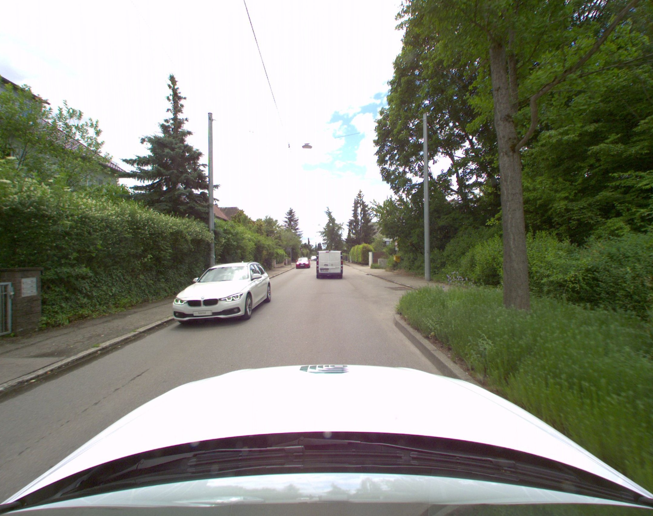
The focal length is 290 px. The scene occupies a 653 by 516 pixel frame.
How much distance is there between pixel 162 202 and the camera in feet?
49.1

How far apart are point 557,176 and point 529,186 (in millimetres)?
2287

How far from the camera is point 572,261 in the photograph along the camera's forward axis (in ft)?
24.3

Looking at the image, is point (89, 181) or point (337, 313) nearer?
point (337, 313)

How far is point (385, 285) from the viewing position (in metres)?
15.5

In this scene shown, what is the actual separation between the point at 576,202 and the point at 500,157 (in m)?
8.98

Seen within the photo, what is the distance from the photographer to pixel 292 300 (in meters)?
10.1

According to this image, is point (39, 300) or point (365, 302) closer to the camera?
point (39, 300)

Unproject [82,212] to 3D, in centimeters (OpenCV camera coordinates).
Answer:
(-604, -113, 709)

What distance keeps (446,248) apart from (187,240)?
43.0ft

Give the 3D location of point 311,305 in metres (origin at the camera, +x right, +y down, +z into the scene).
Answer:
(-0.46, 1.45, 9.03)

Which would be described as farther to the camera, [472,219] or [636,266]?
[472,219]

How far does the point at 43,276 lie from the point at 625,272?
12314 millimetres

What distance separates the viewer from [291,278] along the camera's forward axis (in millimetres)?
21786

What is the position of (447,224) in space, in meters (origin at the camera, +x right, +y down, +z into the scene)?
(7.16, -1.98, 17.51)

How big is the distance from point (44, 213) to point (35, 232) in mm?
450

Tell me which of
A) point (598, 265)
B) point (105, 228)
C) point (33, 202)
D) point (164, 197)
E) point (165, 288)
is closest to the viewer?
point (33, 202)

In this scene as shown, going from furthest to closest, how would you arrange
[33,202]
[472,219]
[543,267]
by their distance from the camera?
[472,219] > [543,267] > [33,202]

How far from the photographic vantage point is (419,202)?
2239cm

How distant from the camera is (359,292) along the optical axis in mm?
12348

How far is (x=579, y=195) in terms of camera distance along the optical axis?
11578 mm

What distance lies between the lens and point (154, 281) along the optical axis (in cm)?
1063

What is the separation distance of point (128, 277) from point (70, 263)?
2.14 m
